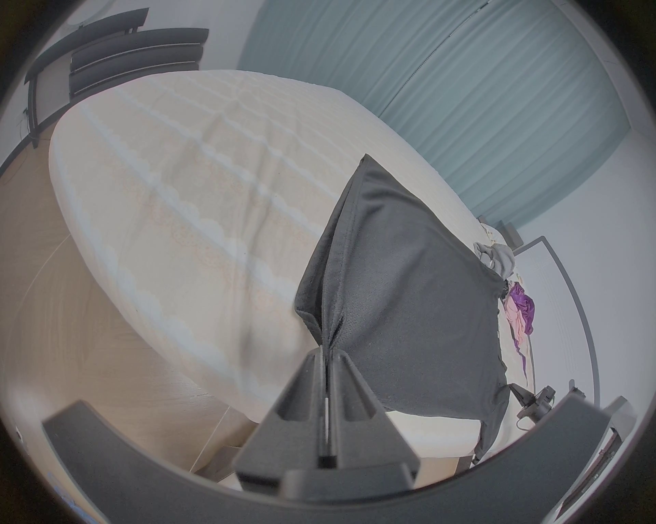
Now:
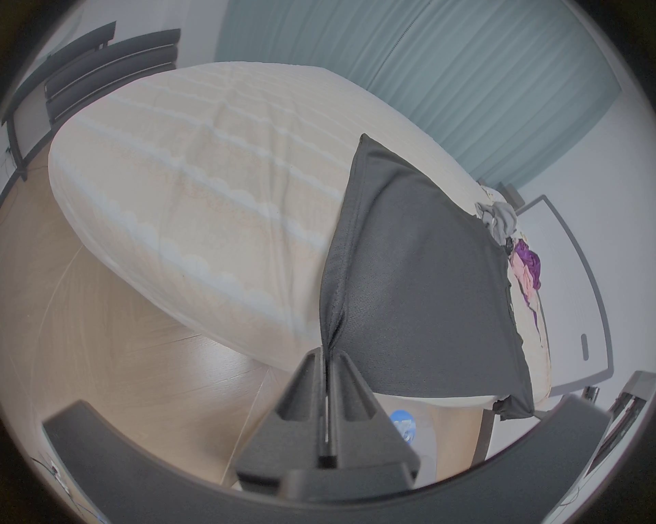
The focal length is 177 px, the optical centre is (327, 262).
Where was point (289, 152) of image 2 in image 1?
[277, 178]
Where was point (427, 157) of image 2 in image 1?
[430, 193]
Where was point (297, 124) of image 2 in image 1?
[294, 147]
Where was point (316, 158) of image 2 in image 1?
[306, 188]
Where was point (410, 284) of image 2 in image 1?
[390, 343]
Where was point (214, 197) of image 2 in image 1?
[180, 226]
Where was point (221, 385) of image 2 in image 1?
[188, 401]
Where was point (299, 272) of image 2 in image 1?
[258, 327]
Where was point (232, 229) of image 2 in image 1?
[191, 268]
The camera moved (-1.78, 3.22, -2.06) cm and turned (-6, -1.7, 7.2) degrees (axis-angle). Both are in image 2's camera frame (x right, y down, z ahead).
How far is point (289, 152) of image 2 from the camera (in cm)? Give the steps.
In image 1: (277, 178)
Lens distortion: too large to triangulate
Depth by eye: about 20.9 cm
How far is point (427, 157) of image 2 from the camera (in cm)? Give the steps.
In image 1: (430, 193)
Lens distortion: too large to triangulate
Depth by eye: about 53.9 cm
